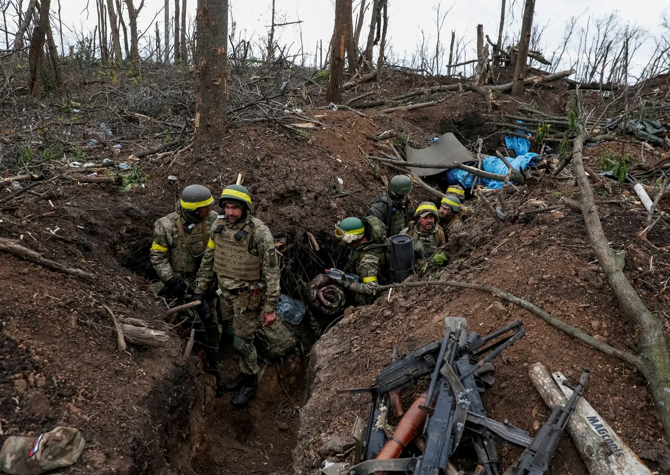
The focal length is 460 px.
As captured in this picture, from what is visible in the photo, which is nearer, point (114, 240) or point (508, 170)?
point (114, 240)

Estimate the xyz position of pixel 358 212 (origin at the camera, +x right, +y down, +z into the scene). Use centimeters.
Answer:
(34, -37, 669)

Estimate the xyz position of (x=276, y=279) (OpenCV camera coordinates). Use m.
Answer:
(-0.61, 0.43, 4.79)

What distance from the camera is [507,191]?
5.99 metres

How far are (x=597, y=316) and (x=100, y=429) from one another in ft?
11.1

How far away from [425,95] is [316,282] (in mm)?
6998

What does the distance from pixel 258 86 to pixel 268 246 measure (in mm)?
5295

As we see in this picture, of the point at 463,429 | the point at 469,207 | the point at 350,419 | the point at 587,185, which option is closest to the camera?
the point at 463,429

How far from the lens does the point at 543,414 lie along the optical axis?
2.61 meters

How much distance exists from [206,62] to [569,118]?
5.07 meters

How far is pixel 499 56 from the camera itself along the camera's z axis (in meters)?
12.6

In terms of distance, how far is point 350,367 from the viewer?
3801 mm

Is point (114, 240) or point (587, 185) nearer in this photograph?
point (587, 185)

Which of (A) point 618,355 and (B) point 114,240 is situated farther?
(B) point 114,240

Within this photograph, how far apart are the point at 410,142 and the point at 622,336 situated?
6.36 m

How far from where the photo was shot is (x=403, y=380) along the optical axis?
2.91m

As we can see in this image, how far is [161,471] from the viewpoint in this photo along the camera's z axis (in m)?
3.18

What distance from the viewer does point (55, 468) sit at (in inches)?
104

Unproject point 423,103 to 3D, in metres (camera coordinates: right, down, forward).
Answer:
(1.97, -3.01, 10.30)

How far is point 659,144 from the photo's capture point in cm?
748

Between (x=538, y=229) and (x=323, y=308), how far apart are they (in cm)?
255

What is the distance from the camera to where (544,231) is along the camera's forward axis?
4172 mm

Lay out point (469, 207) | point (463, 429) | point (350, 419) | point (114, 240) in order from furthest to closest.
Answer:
point (469, 207)
point (114, 240)
point (350, 419)
point (463, 429)
